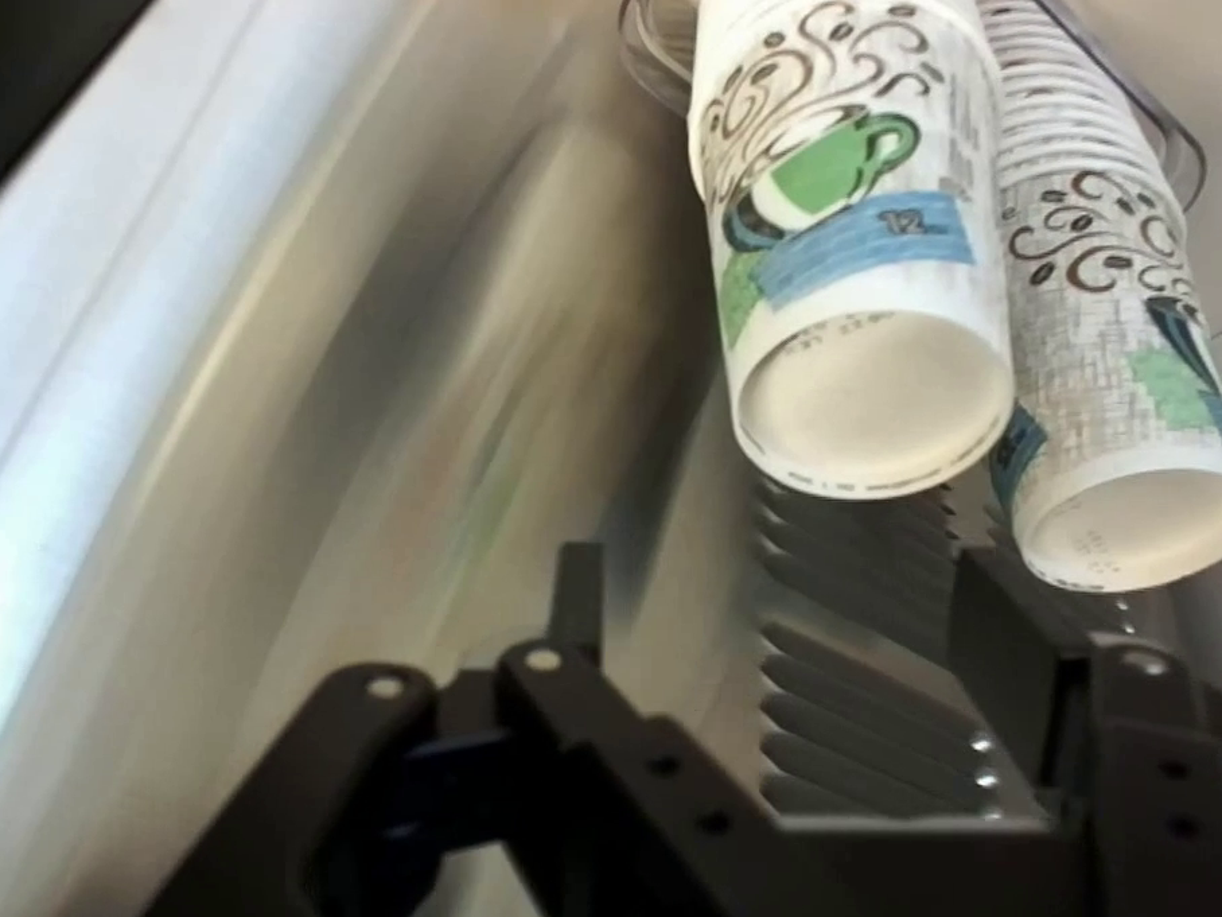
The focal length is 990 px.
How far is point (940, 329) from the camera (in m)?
0.208
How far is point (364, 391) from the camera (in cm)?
27.0
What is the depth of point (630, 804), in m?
0.089
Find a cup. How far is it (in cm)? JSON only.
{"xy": [1121, 476], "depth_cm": 25.1}
